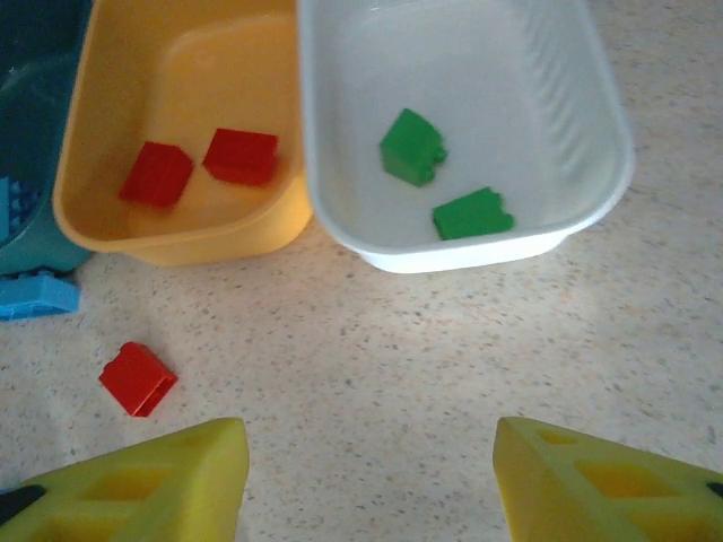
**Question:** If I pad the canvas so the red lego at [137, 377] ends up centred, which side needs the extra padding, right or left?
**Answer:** left

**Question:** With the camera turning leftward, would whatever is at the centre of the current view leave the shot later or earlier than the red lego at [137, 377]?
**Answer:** earlier

